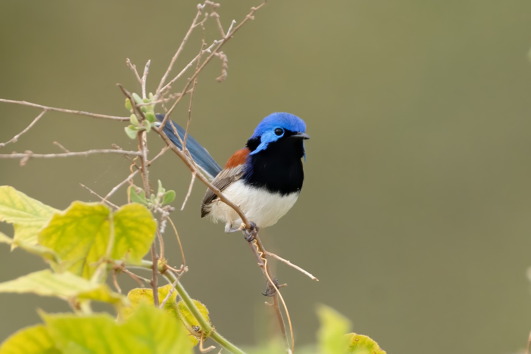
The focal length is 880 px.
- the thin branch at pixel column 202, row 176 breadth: 0.3 cm.
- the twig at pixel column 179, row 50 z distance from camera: 47.9 cm.
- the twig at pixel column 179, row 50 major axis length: 5.7 cm.
